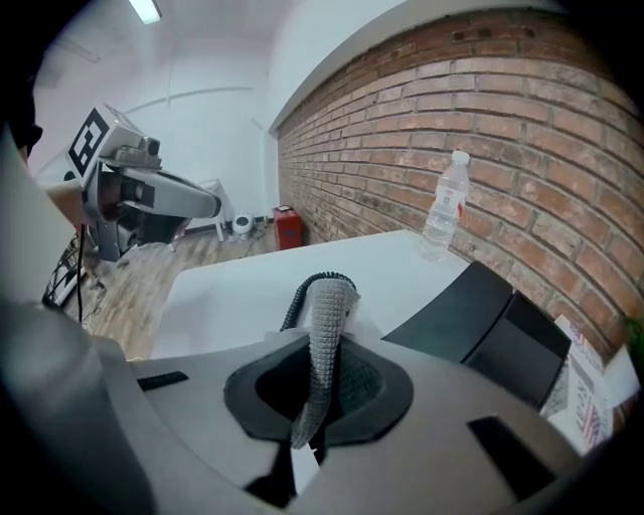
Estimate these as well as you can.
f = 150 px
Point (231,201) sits 2.2 meters from the camera.
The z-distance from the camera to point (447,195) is 0.2 meters.
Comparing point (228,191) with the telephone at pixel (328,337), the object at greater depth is point (228,191).
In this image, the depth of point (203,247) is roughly 1.8 meters.
